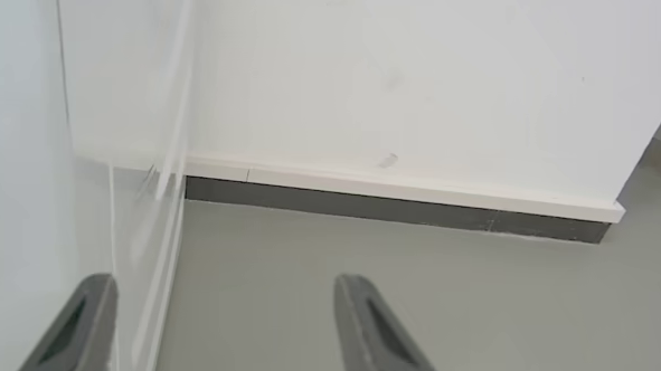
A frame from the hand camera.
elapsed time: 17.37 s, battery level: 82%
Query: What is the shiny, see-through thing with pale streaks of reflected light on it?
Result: A clear plastic sheet or panel.
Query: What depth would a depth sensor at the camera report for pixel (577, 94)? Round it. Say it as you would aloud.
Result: Eighty-five centimetres.
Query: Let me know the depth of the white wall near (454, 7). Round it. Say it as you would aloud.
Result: Seventy-eight centimetres.
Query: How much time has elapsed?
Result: The elapsed time is 17.37 s.
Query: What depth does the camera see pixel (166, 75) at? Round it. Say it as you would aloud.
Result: Forty-three centimetres.
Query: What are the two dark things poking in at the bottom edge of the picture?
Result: They are the fingers of the gripper.
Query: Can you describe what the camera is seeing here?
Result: The view shows a white wall meeting a plain grey floor, with a white ledge and a dark strip running along the wall's base. A shiny, see-through sheet or panel covers the left side. Two dark gripper fingers reach in from the bottom edge, with nothing between them.
